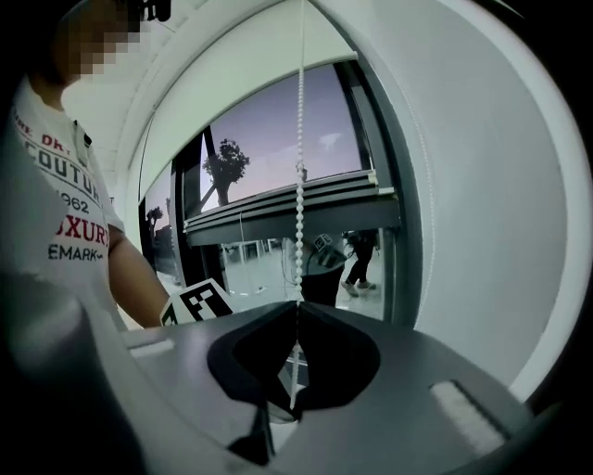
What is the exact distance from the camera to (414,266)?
0.24 m

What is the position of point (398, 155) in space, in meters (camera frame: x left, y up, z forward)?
(-0.197, 0.158, 0.224)

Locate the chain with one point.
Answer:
(300, 186)

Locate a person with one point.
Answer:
[356, 261]

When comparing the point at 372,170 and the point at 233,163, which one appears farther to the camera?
the point at 233,163

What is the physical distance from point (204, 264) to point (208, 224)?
305mm

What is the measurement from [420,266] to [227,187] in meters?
0.62

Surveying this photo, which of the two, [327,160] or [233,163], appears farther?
[233,163]

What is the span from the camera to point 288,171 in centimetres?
38.1

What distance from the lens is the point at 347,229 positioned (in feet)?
1.05

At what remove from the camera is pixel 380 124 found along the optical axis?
249 mm

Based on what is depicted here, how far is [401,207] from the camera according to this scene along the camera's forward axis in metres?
0.26

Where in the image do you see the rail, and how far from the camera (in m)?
(286, 209), 0.359 m

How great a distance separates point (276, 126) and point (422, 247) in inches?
20.62

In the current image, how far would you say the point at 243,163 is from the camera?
1.462 ft

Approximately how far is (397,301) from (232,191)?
2.090 ft

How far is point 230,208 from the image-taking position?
0.44 m

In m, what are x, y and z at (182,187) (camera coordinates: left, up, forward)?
(0.574, 0.227, 0.547)

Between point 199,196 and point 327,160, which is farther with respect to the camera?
point 199,196

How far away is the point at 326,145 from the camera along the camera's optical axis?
33.1 centimetres
